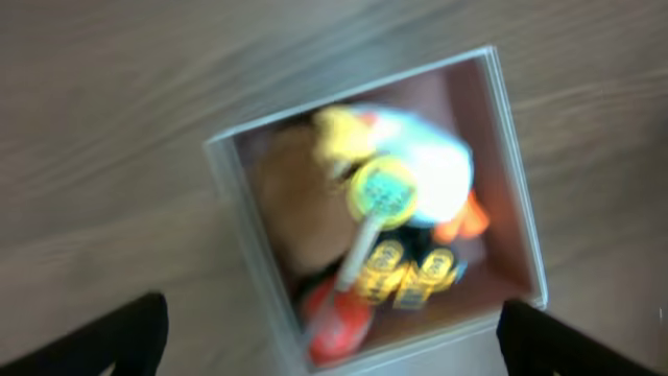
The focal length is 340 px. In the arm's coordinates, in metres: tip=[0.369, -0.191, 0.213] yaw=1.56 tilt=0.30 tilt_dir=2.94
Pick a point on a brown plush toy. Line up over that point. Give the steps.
Brown plush toy: pixel (309, 222)
Going straight down, the gripper lands at: (324, 203)
Error right in the image ≈ -0.010 m
Error up in the image ≈ -0.014 m
Image right, in the arm's axes = (cos(yaw), sin(yaw)) = (cos(1.56), sin(1.56)) = (0.011, 1.000)
Image up, in the arm's axes = (-sin(yaw), cos(yaw)) = (-1.000, 0.011)
Move = error right × image right + error up × image up = -0.010 × (0.011, 1.000) + (-0.014) × (-1.000, 0.011) = (0.014, -0.010) m
Goal = tip + move = (0.369, -0.191) + (0.014, -0.010) = (0.383, -0.201) m
Distance to move = √(0.014² + (-0.010)²) = 0.017 m
Lined up before moving (within 0.02 m)? 0.017 < 0.02, so yes
